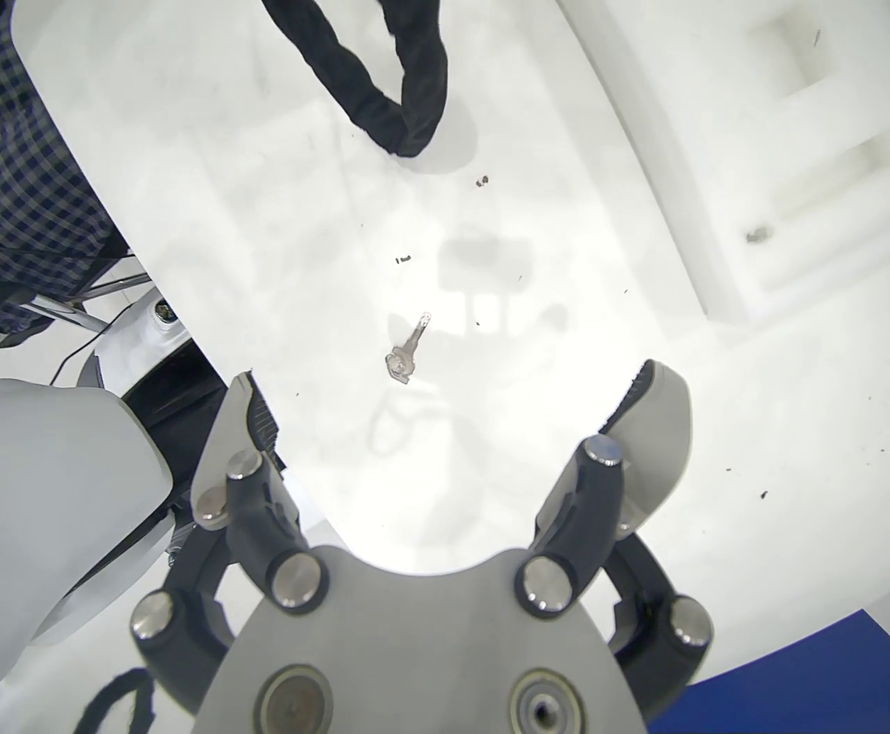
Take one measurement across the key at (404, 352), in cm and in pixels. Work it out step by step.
Real span ≈ 6.3 cm
Edge pixels: (392, 377), (425, 312)
Span in pixels = √((425 − 392)² + (377 − 312)²) = 73 px
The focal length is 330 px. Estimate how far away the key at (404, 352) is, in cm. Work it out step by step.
Depth = focal length × real span / span in pixels = 330 × 6.3 / 73 = 28.5 cm
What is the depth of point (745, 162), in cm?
18.7
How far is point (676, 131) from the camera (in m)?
0.186
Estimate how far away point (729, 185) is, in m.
0.190
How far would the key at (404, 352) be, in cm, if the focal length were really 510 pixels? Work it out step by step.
Depth = focal length × real span / span in pixels = 510 × 6.3 / 73 = 44.0 cm
